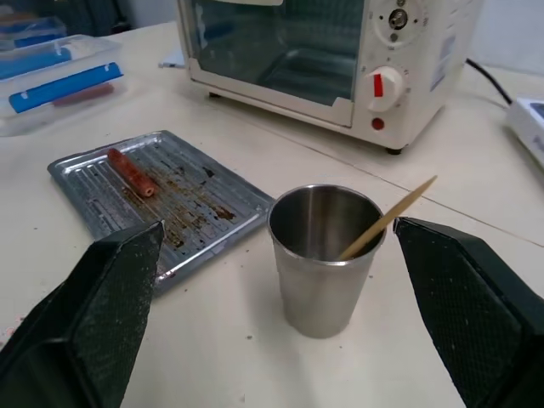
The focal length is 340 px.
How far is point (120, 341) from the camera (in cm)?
7.1
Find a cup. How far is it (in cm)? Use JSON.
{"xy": [316, 220], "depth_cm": 21.5}
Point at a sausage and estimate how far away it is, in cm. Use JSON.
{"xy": [144, 186], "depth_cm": 32.0}
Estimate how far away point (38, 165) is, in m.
0.391
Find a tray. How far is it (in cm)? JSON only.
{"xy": [208, 207], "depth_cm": 30.4}
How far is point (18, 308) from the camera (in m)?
0.236
